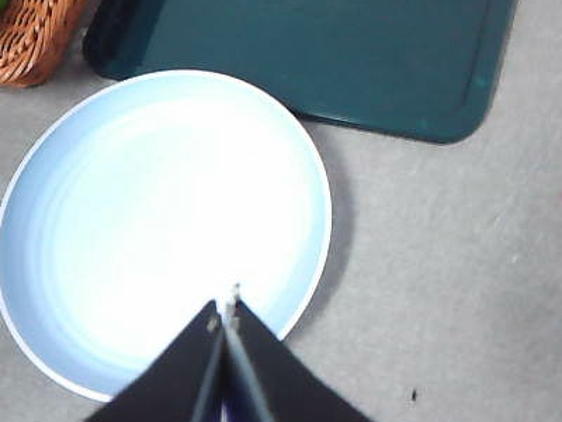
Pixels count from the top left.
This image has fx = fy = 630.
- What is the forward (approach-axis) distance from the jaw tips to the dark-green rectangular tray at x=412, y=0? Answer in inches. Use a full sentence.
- For the fingertips to be even with the dark-green rectangular tray at x=412, y=0, the arm must advance 12.3 in.
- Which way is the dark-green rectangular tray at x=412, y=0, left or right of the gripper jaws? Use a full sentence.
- To reach the dark-green rectangular tray at x=412, y=0, the hand has to go right.
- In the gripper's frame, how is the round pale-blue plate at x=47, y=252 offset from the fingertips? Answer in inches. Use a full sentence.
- The hand-frame displacement from the fingertips to the round pale-blue plate at x=47, y=252 is 4.4 in to the left, 4.1 in down and 9.8 in forward.
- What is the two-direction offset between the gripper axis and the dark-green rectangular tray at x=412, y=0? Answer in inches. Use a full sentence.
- The alignment correction needed for the dark-green rectangular tray at x=412, y=0 in the gripper's frame is 4.6 in to the right and 1.6 in up.
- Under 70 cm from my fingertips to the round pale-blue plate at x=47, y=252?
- Yes
